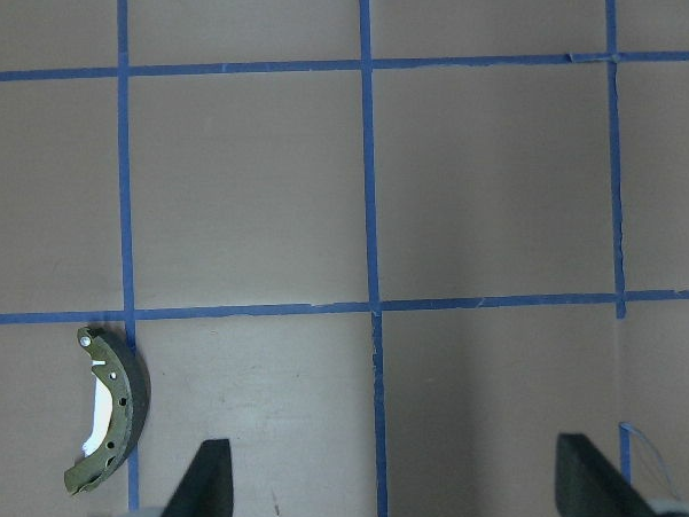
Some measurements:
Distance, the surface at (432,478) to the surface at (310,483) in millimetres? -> 119 millimetres
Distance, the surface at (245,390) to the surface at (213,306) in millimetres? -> 87 millimetres
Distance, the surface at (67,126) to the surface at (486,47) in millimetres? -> 420 millimetres
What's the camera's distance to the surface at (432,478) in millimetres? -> The camera is 517 millimetres from the surface at (432,478).
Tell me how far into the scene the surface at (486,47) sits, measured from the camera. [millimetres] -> About 525 millimetres.
